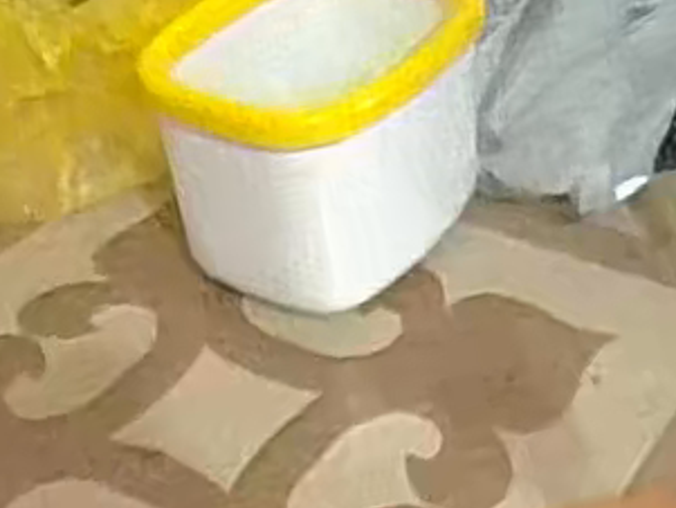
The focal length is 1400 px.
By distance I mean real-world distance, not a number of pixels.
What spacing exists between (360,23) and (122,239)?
16.7cm

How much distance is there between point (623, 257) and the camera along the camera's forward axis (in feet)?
2.264

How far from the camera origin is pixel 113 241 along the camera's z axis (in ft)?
2.374

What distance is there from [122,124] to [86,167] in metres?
0.031

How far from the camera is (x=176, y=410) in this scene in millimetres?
631

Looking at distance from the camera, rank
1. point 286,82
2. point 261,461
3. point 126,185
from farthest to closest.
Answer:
point 126,185
point 286,82
point 261,461

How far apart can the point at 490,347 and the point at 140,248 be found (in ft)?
0.619

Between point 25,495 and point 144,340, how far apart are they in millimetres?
107

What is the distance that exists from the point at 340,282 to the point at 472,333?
0.068 metres

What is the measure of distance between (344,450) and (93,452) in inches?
4.28

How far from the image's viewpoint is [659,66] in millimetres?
740

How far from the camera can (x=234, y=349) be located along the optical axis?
2.171ft

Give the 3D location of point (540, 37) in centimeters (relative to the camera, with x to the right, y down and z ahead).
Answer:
(12.0, -12.9, 82.5)

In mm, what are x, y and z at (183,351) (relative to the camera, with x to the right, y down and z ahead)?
(-72, 46, 660)

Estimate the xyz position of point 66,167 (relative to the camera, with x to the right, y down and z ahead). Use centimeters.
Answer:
(-14.3, -4.6, 75.5)

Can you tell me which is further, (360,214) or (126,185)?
(126,185)

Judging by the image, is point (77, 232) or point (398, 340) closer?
point (398, 340)

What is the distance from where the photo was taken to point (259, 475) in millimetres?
598

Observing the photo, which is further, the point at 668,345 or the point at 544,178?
the point at 544,178

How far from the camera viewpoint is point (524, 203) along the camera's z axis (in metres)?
0.730

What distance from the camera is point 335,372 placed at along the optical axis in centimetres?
64.9

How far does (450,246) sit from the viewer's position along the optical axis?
2.334 ft

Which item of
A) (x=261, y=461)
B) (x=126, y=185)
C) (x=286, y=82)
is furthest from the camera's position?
(x=126, y=185)
